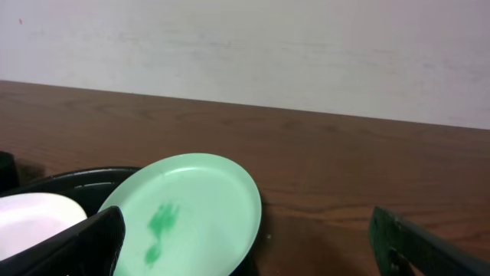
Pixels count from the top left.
the white plate located at x=38, y=214 forward offset from the jaw tips along the gripper's axis ... 155 mm
the white plate located at x=38, y=214 left/right of gripper ... Left
